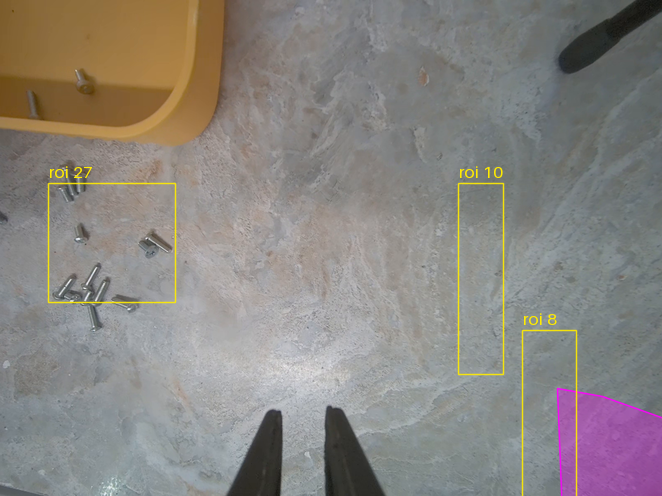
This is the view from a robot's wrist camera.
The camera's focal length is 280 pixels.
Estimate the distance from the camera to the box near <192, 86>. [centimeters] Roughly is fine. approx. 16 cm
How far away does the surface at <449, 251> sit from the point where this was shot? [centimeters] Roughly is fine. approx. 23 cm
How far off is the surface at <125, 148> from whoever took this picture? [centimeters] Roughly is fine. approx. 22 cm
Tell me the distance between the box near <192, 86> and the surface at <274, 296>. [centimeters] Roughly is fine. approx. 15 cm
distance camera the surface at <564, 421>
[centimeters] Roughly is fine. approx. 24 cm
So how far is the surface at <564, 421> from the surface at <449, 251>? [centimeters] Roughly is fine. approx. 16 cm
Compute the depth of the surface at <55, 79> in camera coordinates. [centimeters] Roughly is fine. approx. 22 cm
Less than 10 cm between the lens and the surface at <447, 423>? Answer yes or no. no
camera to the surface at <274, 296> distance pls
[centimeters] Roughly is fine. approx. 23 cm
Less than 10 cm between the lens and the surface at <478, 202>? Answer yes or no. no
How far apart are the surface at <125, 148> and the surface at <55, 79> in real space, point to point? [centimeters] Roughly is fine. approx. 8 cm
